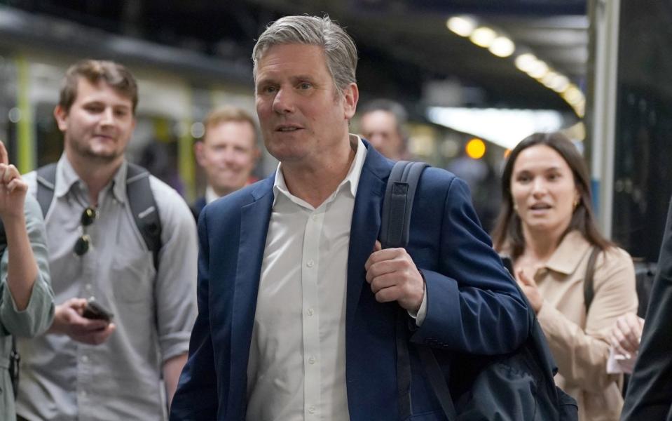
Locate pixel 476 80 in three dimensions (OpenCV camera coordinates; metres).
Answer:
(4.68, -4.32, 36.59)

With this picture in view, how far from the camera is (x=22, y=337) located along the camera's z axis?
3.77 meters

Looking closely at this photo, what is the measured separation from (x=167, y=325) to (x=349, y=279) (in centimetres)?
185

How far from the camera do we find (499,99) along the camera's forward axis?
4394 centimetres

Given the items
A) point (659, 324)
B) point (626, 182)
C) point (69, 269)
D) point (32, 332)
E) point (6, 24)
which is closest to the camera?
point (659, 324)

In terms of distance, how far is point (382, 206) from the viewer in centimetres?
287

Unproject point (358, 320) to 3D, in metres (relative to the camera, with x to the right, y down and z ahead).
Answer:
(0.06, 0.28, 2.77)

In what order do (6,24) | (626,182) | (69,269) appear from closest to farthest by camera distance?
(69,269)
(626,182)
(6,24)

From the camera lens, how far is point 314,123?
9.50ft

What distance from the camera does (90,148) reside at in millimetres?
4520

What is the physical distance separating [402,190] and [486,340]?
1.45 feet

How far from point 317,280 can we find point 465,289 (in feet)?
1.27

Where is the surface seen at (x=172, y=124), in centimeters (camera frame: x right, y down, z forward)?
(-197, -103, 1321)

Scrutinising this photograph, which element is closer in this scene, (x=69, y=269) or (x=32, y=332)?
(x=32, y=332)

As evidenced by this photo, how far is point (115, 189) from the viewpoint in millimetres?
4543

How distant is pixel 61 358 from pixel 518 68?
2573cm

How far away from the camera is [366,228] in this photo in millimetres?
2834

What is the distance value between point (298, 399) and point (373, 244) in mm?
437

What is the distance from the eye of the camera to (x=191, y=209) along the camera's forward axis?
592cm

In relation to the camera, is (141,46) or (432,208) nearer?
(432,208)

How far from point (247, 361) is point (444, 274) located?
1.84ft

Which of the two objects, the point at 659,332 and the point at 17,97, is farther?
the point at 17,97

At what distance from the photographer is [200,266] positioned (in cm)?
313
